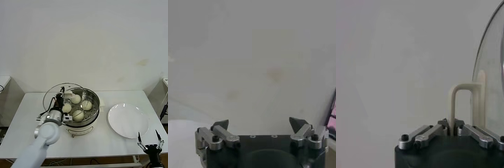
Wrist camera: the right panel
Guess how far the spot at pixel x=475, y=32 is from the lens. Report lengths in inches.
19.4 in

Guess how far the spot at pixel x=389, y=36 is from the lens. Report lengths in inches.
20.7 in

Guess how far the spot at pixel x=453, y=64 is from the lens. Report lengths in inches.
20.1 in

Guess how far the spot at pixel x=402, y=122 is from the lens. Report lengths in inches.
21.2 in

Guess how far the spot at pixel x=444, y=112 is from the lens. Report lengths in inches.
20.4 in

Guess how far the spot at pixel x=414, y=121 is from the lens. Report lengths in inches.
21.1 in

